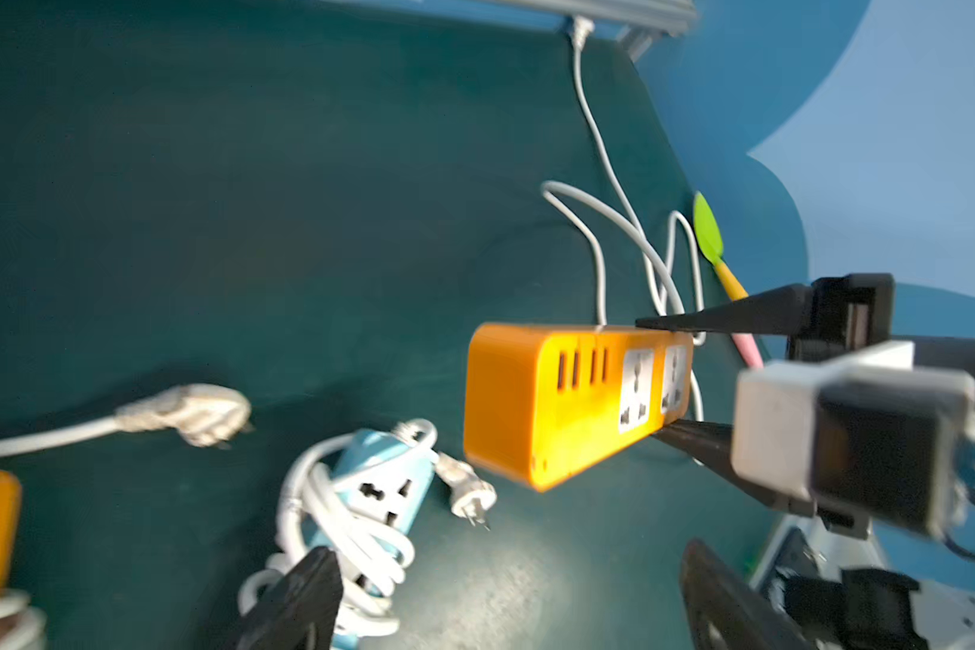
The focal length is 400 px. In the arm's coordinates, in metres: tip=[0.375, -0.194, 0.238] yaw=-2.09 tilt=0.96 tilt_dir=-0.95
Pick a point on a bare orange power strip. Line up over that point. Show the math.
Bare orange power strip: pixel (572, 392)
Spot straight below the gripper: (358, 514)
Error right in the image ≈ 0.038 m
Error up in the image ≈ 0.041 m
Image right, in the arm's axes = (cos(yaw), sin(yaw)) = (cos(-2.09), sin(-2.09)) = (-0.496, -0.868)
Image up, in the arm's axes = (-sin(yaw), cos(yaw)) = (0.868, -0.496)
Move = error right × image right + error up × image up = 0.038 × (-0.496, -0.868) + 0.041 × (0.868, -0.496) = (0.017, -0.053) m
New position = tip + move = (0.375, -0.194) + (0.017, -0.053) = (0.392, -0.247) m
Length of the move = √(0.017² + (-0.053)²) = 0.056 m
Lined up before the move (within 0.02 m)? 0.056 ≥ 0.02, so no
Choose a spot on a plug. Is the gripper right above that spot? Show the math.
Plug: pixel (472, 494)
Spot straight below the gripper: (358, 514)
Error right in the image ≈ 0.086 m
Error up in the image ≈ 0.008 m
Image right, in the arm's axes = (cos(yaw), sin(yaw)) = (cos(-2.09), sin(-2.09)) = (-0.496, -0.868)
Image up, in the arm's axes = (-sin(yaw), cos(yaw)) = (0.868, -0.496)
Move = error right × image right + error up × image up = 0.086 × (-0.496, -0.868) + 0.008 × (0.868, -0.496) = (-0.036, -0.079) m
New position = tip + move = (0.375, -0.194) + (-0.036, -0.079) = (0.339, -0.273) m
Length of the move = √((-0.036)² + (-0.079)²) = 0.087 m
Lined up (within 0.02 m)? 0.087 ≥ 0.02, so no
